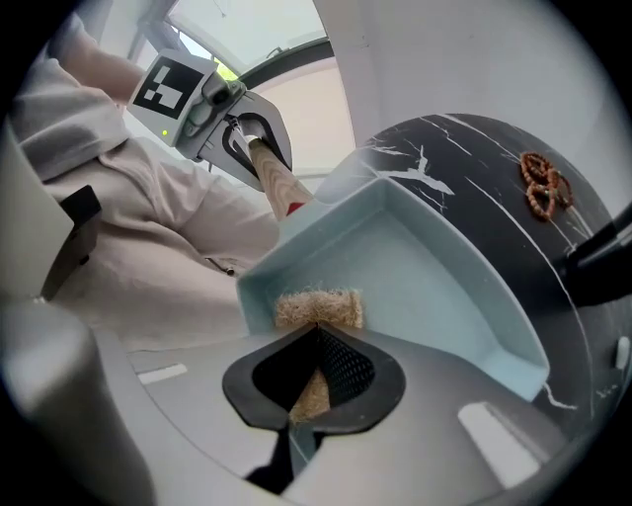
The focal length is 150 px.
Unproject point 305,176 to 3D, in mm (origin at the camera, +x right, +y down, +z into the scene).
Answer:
(-100, -617, 1185)

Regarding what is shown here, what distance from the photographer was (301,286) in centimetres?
13.3

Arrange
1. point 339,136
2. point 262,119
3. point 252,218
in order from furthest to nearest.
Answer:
point 339,136 > point 252,218 > point 262,119

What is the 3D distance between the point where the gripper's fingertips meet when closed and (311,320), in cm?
1.4

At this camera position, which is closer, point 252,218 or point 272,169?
point 272,169

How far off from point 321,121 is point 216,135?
925mm

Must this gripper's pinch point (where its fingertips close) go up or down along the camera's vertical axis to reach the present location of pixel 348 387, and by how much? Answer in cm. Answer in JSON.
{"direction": "down", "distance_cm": 2.8}

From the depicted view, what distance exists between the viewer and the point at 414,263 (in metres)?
0.11

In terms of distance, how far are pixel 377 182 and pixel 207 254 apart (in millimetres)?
364

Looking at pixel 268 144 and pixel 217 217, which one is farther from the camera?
pixel 217 217

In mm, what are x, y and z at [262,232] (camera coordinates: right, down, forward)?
(-133, -40, 346)

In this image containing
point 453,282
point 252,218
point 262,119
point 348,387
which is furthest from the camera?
point 252,218

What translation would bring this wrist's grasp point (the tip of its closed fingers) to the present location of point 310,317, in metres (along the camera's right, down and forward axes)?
(0.001, 0.004, 0.013)

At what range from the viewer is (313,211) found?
120mm

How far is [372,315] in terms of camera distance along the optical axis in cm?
10.5

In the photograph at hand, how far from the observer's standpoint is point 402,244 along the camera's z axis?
0.12m

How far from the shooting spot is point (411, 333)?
90 millimetres

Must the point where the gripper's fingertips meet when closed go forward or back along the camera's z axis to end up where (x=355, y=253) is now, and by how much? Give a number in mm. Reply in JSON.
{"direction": "forward", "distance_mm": 23}

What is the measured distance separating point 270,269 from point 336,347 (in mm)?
82

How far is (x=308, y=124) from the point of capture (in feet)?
2.60

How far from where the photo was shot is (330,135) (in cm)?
83.1

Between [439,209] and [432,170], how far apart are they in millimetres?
60

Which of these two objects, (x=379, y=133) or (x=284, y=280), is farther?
(x=379, y=133)

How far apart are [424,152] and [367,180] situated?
0.10m

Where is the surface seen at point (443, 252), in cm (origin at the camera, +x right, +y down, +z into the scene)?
(10.6, 0.3, 10.3)

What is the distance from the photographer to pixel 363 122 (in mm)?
426

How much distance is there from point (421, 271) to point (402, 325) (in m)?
0.04
